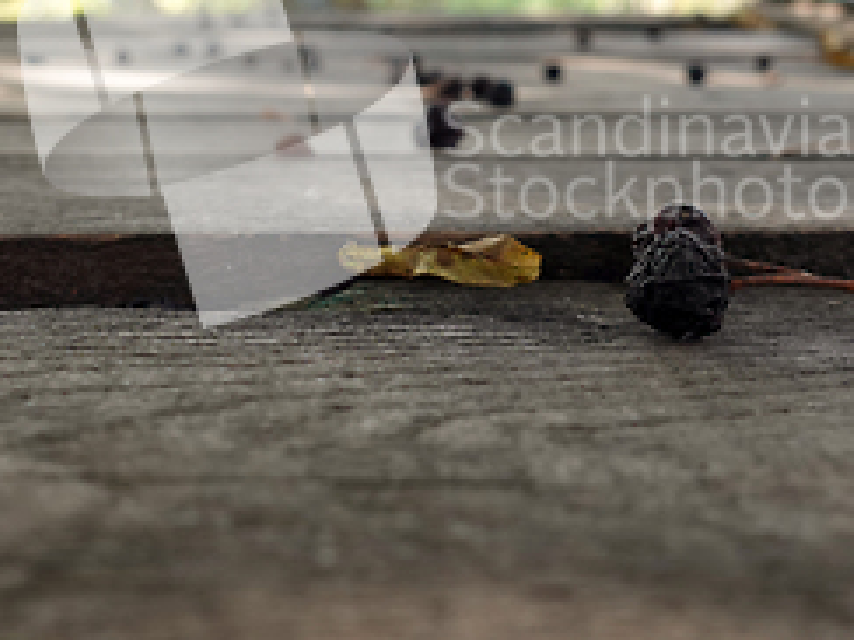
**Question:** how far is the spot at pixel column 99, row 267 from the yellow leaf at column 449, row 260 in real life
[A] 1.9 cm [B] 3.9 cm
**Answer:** B

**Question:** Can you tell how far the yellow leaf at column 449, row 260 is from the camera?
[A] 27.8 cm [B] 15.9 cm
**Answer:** B

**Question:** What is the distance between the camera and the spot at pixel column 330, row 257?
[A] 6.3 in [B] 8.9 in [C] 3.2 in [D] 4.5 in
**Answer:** A

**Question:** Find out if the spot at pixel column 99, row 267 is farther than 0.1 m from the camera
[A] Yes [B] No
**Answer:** A

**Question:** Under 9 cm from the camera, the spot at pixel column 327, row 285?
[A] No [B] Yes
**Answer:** A

